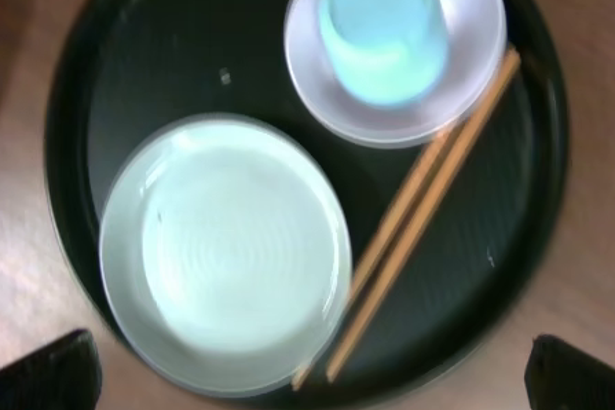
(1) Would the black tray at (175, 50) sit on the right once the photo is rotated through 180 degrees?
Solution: Yes.
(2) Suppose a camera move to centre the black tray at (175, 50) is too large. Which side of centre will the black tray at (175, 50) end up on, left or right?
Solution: Right.
